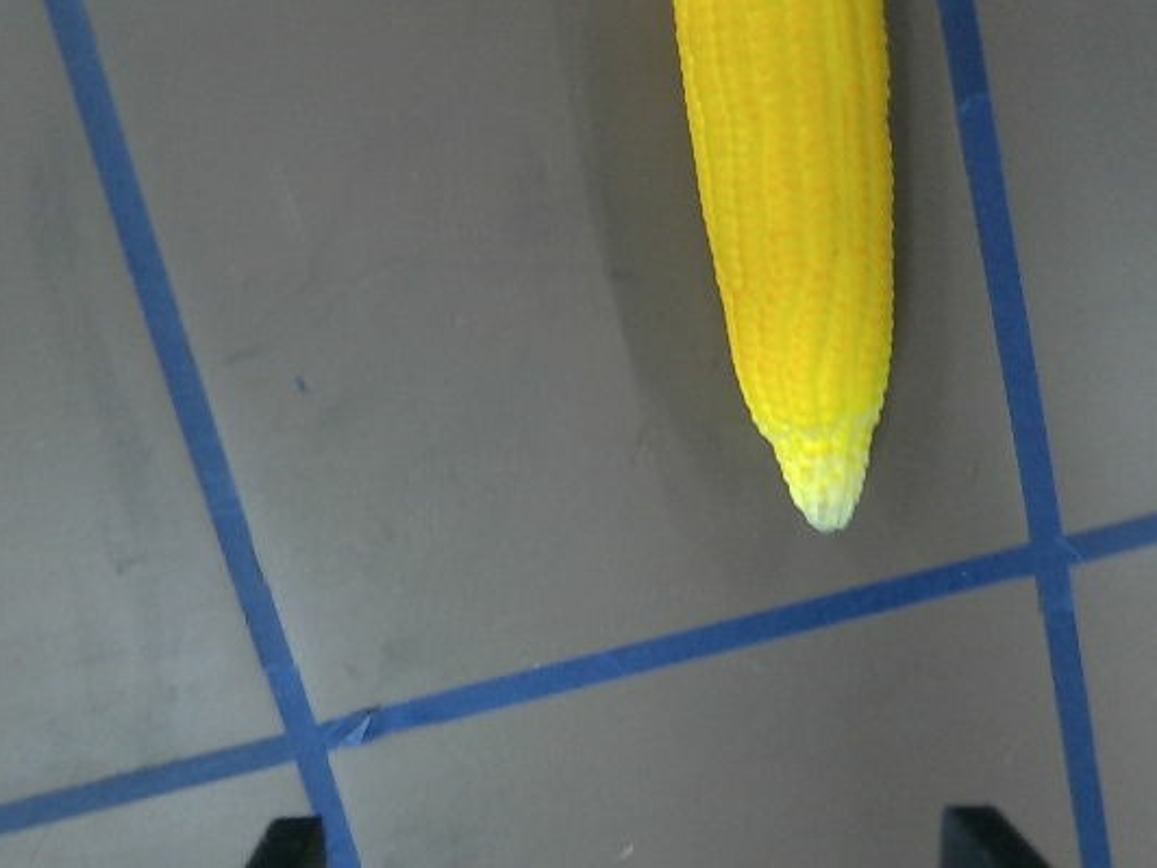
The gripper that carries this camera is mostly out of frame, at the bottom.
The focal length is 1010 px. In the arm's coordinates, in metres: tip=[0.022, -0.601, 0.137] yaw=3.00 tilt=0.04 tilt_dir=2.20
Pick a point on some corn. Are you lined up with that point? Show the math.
Corn: at (781, 33)
Spot straight below the gripper: (581, 595)
Gap right in the picture ≈ 0.048 m
Gap up in the picture ≈ 0.148 m
Picture right, in the arm's axes = (cos(yaw), sin(yaw)) = (cos(3.00), sin(3.00)) = (-0.990, 0.141)
Picture up, in the arm's axes = (-sin(yaw), cos(yaw)) = (-0.141, -0.990)
Move = gap right * picture right + gap up * picture up = 0.048 * (-0.990, 0.141) + 0.148 * (-0.141, -0.990) = (-0.068, -0.140) m
Goal = tip + move = (0.022, -0.601) + (-0.068, -0.140) = (-0.046, -0.741) m
Length of the move = sqrt((-0.068)^2 + (-0.140)^2) = 0.156 m
Lined up (within 0.02 m)? 0.156 >= 0.02, so no
